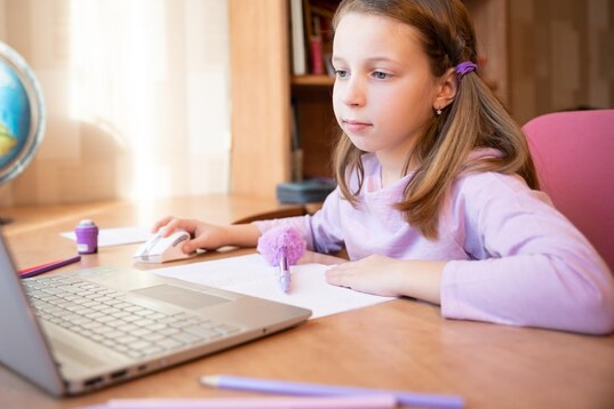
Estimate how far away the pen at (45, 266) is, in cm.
90.3
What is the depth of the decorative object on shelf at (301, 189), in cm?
166.8
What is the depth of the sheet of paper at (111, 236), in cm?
123.4
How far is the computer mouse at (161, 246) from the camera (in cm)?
98.4
